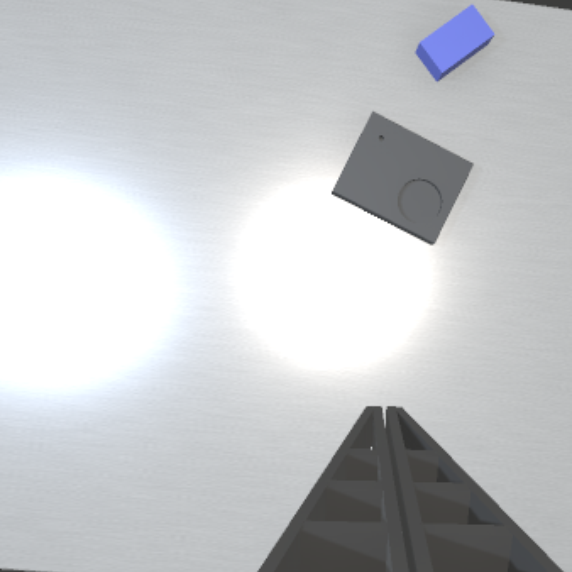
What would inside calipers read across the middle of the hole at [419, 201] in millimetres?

38 millimetres

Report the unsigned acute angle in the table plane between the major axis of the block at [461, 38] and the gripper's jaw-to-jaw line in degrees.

38 degrees

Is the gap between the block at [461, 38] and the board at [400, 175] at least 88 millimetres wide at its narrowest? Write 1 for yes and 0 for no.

0

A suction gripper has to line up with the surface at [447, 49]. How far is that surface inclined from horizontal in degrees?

0 degrees

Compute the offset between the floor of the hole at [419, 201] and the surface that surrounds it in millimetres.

5 millimetres

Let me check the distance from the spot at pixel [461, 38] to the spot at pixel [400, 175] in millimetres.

125 millimetres

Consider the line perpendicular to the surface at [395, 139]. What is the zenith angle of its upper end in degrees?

0 degrees

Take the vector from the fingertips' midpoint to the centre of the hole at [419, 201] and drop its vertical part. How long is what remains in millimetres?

146 millimetres

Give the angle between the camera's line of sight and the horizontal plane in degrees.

86 degrees

